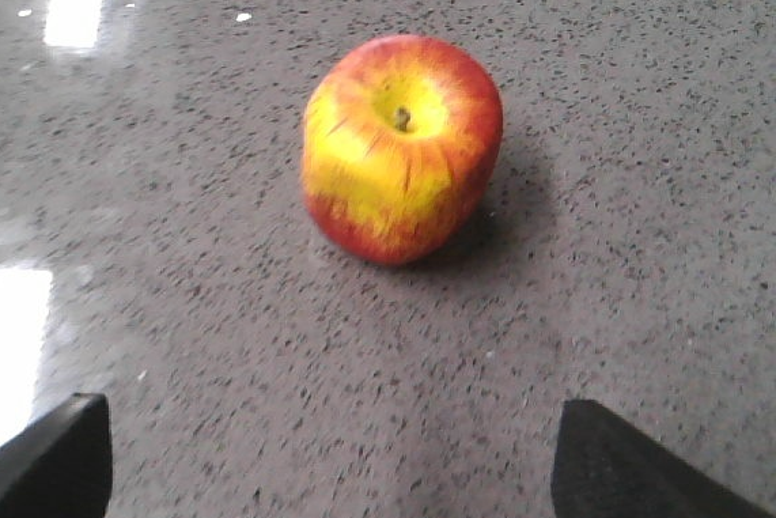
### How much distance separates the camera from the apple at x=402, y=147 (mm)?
196 mm.

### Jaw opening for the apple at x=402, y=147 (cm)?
6.2 cm.

